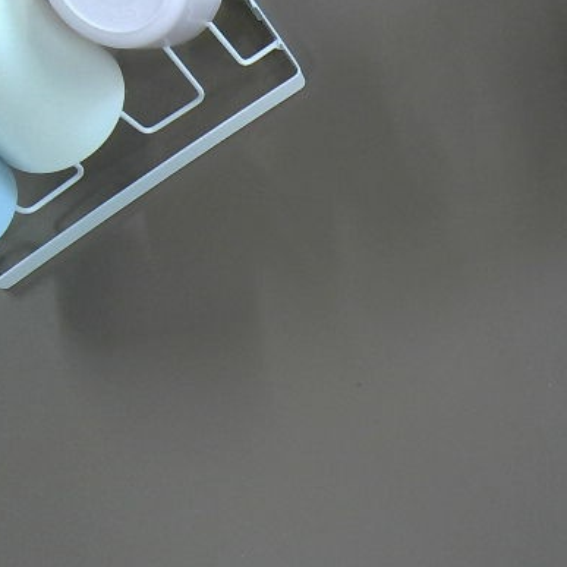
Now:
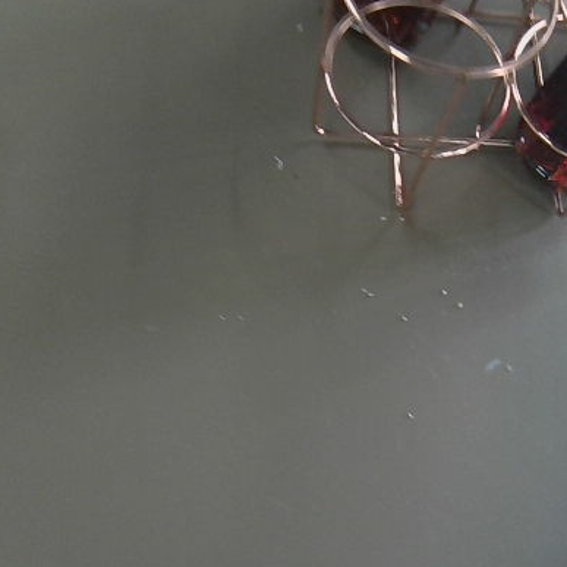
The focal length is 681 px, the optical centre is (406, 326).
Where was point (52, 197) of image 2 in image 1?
[513, 127]
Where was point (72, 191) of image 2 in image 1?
[526, 119]
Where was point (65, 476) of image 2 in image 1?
out of view
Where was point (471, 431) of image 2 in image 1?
out of view
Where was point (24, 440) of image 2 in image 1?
[550, 313]
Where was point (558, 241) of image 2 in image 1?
out of view
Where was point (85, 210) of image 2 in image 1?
[540, 132]
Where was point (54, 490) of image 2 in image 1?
out of view
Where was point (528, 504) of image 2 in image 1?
out of view
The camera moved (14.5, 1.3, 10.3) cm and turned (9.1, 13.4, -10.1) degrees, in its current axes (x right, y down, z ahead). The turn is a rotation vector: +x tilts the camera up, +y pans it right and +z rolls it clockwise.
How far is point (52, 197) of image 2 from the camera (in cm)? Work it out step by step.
Same point in image 1: (513, 127)
Lens distortion: small
Without the rotation = (513, 127) rotated by (-9.1, -13.4, 10.1) degrees = (375, 249)
Disparity in x = 375 - 52 = 323 px
Pixels from centre = 375 - 406 = -31 px
Depth = (focal length × move right - pixels from centre × move ahead) / disparity = (681 × 14.5 - (-31) × 10.3) / 323 = (9874.5 - (-319.3)) / 323 = 10193.8 / 323 = 31.6 cm
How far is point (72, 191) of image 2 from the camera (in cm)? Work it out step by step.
Same point in image 1: (526, 119)
Lens distortion: small
Without the rotation = (526, 119) rotated by (-9.1, -13.4, 10.1) degrees = (388, 244)
Disparity in x = 388 - 72 = 316 px
Pixels from centre = 388 - 406 = -18 px
Depth = (focal length × move right - pixels from centre × move ahead) / disparity = (681 × 14.5 - (-18) × 10.3) / 316 = (9874.5 - (-185.4)) / 316 = 10059.9 / 316 = 31.8 cm
